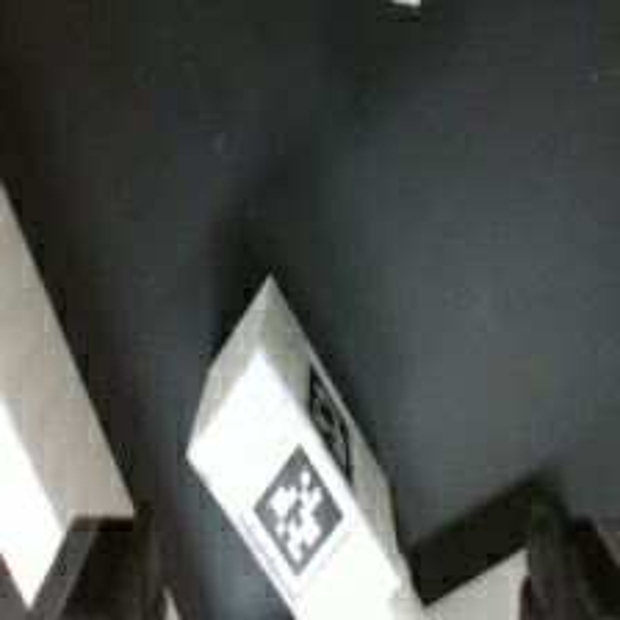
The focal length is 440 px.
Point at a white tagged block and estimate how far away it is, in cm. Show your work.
Location: (275, 441)
Edges: (225, 511), (358, 435)
Apparent size = sqrt((358 - 225)^2 + (511 - 435)^2) = 153 px
Actual size: about 4.7 cm
Depth = focal length * actual size / apparent size = 440 * 4.7 / 153 = 13.5 cm
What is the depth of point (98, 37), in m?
0.13
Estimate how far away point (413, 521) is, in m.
0.17
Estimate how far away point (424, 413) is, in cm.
15.6
